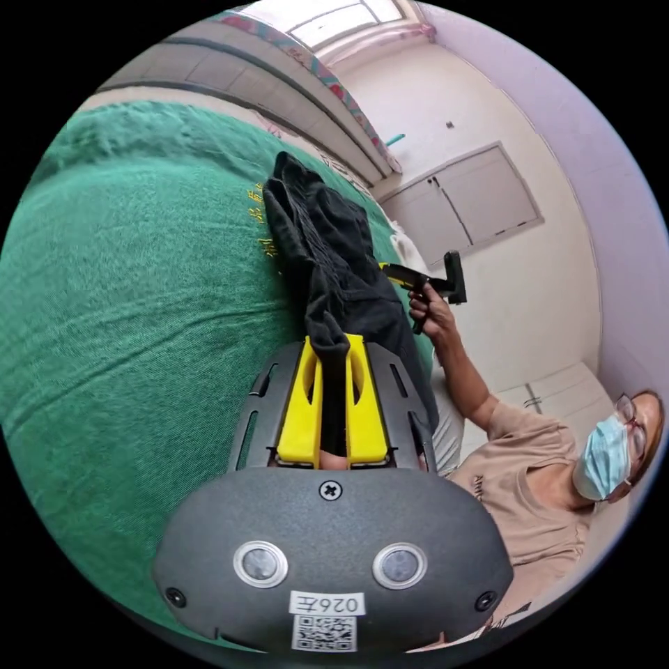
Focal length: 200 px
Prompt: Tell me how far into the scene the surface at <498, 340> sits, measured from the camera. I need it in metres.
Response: 2.448 metres, roughly.

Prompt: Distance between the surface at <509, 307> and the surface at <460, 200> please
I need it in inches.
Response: The distance is about 66.4 inches.

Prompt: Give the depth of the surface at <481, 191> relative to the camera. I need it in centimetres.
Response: 175.9 centimetres from the camera.

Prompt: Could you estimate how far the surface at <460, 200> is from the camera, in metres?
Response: That's 1.961 metres.

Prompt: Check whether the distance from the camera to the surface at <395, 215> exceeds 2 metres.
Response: Yes.

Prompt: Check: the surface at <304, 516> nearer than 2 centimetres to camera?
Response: No.

